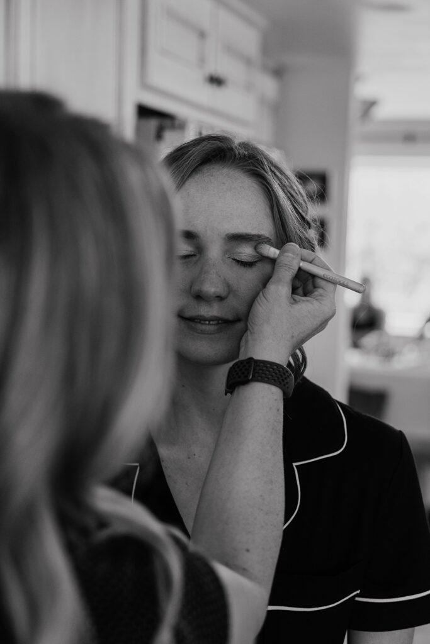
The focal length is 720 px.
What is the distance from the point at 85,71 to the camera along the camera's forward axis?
186 centimetres

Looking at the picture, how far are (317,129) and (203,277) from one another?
139 inches

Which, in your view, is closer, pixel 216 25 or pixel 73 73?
pixel 73 73

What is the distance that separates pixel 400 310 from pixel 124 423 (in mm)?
7267

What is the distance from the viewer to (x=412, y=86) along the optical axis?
5.04 m

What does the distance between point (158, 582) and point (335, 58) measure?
13.7ft

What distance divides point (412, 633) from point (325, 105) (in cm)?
379

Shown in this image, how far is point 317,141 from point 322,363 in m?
1.35

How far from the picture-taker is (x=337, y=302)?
4.16 m

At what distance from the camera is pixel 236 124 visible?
2.99m

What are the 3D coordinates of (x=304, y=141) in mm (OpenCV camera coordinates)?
(544, -1098, 4367)

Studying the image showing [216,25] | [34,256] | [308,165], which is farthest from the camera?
[308,165]

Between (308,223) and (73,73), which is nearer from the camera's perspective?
(308,223)

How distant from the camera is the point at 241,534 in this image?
29.0 inches

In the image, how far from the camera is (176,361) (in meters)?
1.14

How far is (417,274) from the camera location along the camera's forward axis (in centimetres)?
744

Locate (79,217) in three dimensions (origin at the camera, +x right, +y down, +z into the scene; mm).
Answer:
(-98, -76, 521)

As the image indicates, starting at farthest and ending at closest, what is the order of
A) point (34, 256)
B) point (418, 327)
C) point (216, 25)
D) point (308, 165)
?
point (418, 327)
point (308, 165)
point (216, 25)
point (34, 256)

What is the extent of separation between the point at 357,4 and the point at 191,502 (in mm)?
2731

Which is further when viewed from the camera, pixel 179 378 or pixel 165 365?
pixel 179 378

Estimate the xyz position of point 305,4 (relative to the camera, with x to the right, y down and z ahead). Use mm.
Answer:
(404, -1415, 3195)

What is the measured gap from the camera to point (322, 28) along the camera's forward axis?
11.8 ft

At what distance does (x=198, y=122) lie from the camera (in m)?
2.56
